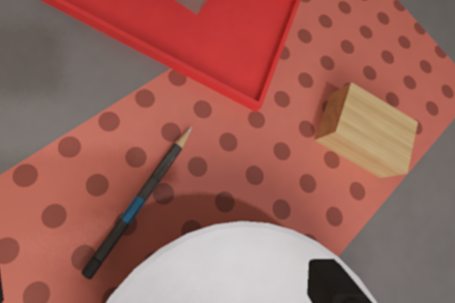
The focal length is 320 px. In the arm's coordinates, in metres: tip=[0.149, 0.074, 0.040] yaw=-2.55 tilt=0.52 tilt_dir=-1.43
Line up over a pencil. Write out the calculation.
Pencil: at (133, 209)
Going straight down, the gripper lands at: (128, 251)
Gap right in the picture ~ 0.003 m
Gap up in the picture ~ 0.028 m
Picture right, in the arm's axes = (cos(yaw), sin(yaw)) = (cos(-2.55), sin(-2.55)) = (-0.830, -0.558)
Picture up, in the arm's axes = (-sin(yaw), cos(yaw)) = (0.558, -0.830)
Move = gap right * picture right + gap up * picture up = 0.003 * (-0.830, -0.558) + 0.028 * (0.558, -0.830) = (0.013, -0.025) m
New position = tip + move = (0.149, 0.074) + (0.013, -0.025) = (0.162, 0.049) m
Distance to move = sqrt(0.013**2 + (-0.025)**2) = 0.028 m
Lined up already (within 0.02 m)? 0.028 >= 0.02, so no
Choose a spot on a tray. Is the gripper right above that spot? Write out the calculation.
Tray: at (157, 23)
Going straight down, the gripper lands at: (128, 251)
Gap right in the picture ~ 0.021 m
Gap up in the picture ~ 0.185 m
Picture right, in the arm's axes = (cos(yaw), sin(yaw)) = (cos(-2.55), sin(-2.55)) = (-0.830, -0.558)
Picture up, in the arm's axes = (-sin(yaw), cos(yaw)) = (0.558, -0.830)
Move = gap right * picture right + gap up * picture up = 0.021 * (-0.830, -0.558) + 0.185 * (0.558, -0.830) = (0.086, -0.165) m
New position = tip + move = (0.149, 0.074) + (0.086, -0.165) = (0.235, -0.091) m
Distance to move = sqrt(0.086**2 + (-0.165)**2) = 0.186 m
Lined up (within 0.02 m)? 0.186 >= 0.02, so no
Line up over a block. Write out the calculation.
Block: at (367, 131)
Going straight down, the gripper lands at: (128, 251)
Gap right in the picture ~ 0.193 m
Gap up in the picture ~ 0.088 m
Picture right, in the arm's axes = (cos(yaw), sin(yaw)) = (cos(-2.55), sin(-2.55)) = (-0.830, -0.558)
Picture up, in the arm's axes = (-sin(yaw), cos(yaw)) = (0.558, -0.830)
Move = gap right * picture right + gap up * picture up = 0.193 * (-0.830, -0.558) + 0.088 * (0.558, -0.830) = (-0.111, -0.181) m
New position = tip + move = (0.149, 0.074) + (-0.111, -0.181) = (0.038, -0.107) m
Distance to move = sqrt((-0.111)**2 + (-0.181)**2) = 0.212 m
Lined up already (within 0.02 m)? 0.212 >= 0.02, so no
